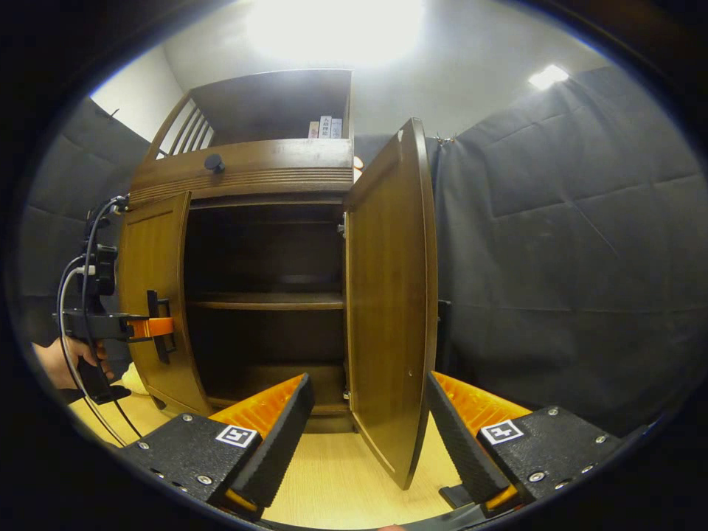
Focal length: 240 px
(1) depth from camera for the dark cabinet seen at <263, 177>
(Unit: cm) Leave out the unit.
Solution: 41.3
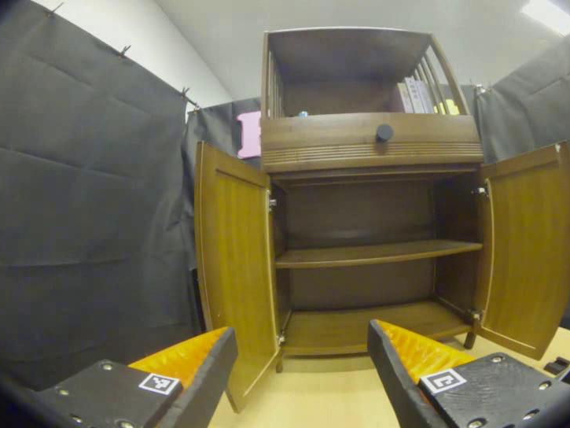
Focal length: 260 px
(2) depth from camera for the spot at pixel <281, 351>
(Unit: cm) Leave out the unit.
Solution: 61.9
